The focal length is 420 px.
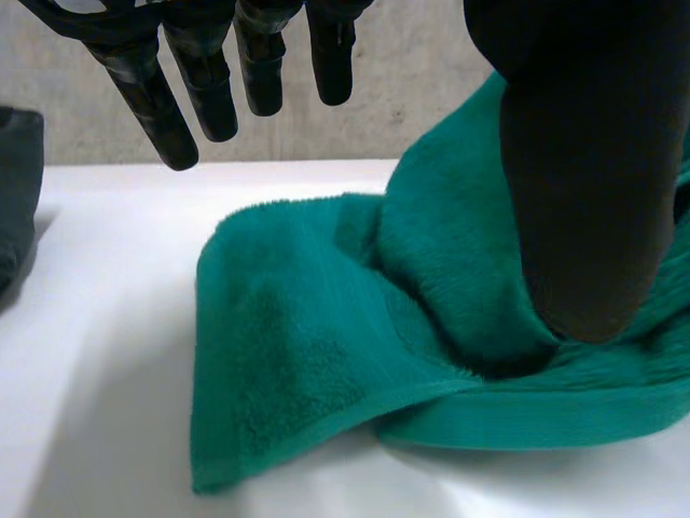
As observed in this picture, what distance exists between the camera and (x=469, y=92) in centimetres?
76.1

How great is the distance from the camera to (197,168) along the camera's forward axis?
604 millimetres

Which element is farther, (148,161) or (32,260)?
(148,161)

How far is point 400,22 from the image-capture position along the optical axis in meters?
0.669

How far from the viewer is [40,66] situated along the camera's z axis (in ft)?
1.753

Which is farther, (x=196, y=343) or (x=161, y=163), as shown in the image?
(x=161, y=163)

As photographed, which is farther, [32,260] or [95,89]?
[95,89]

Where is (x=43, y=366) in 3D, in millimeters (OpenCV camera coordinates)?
(-139, 48, 193)

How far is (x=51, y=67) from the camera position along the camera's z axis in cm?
53.9

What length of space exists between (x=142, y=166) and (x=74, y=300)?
1.357 ft

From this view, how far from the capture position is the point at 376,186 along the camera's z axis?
0.545 meters

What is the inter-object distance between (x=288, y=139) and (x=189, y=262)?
1.415 feet

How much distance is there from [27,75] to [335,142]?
1.405ft

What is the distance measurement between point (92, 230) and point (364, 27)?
0.517 meters

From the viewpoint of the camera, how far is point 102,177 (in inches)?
20.86

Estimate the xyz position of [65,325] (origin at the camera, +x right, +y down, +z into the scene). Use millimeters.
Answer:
(-149, 33, 222)

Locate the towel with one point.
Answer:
(323, 345)

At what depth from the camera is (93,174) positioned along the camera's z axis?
54.7 cm
